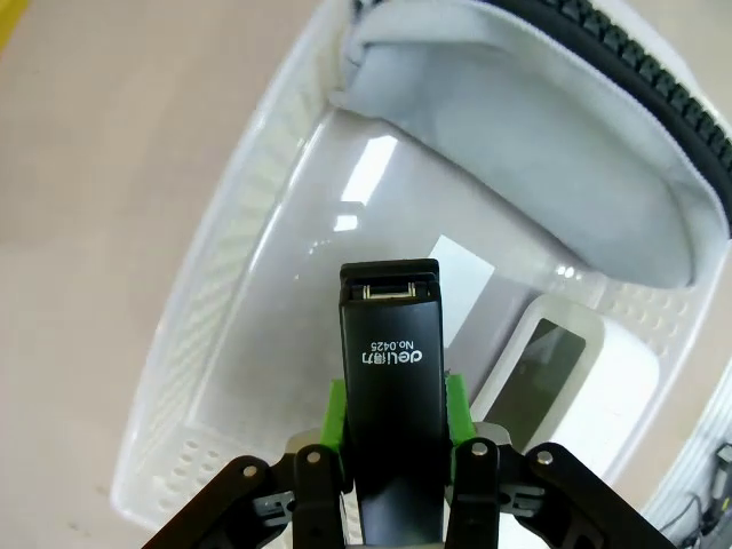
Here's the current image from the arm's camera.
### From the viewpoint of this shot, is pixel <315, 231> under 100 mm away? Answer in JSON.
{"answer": false}

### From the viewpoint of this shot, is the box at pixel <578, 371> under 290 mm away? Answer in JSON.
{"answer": true}

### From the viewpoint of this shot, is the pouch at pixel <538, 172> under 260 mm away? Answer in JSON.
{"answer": true}

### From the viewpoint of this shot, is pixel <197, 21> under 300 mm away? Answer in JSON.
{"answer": true}

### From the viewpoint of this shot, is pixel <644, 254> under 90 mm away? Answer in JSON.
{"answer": false}

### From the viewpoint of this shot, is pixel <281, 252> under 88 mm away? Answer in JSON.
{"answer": false}

